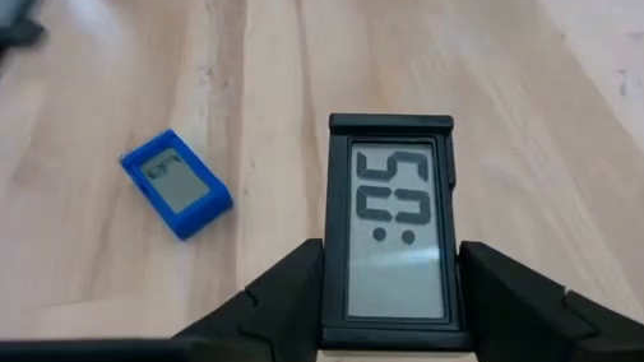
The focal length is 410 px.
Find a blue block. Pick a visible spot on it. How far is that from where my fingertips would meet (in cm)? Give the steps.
Where the fingertips would meet: pixel (389, 255), depth ≈ 10.9 cm
Blue block: pixel (186, 193), depth ≈ 21.7 cm
Ahead = object depth − fingertip depth = 21.7 − 10.9 = 10.8 cm
Right of the fingertips ≈ -9.6 cm
Down from the fingertips ≈ -1.4 cm
Distance = √(ahead² + right² + down²) = √(10.8² + (-9.6)² + (-1.4)²) = 14.5 cm
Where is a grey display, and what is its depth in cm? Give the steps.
Pixel: (393, 260)
Opposite edges: (395, 144), (395, 316)
Size in pixels = 316 − 144 = 172 px
Real size ≈ 4.1 cm
Distance = focal length × real size ÷ size in pixels = 410 × 4.1 ÷ 172 = 9.8 cm
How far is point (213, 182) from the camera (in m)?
0.219
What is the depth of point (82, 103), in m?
0.280
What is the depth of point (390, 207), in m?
0.097
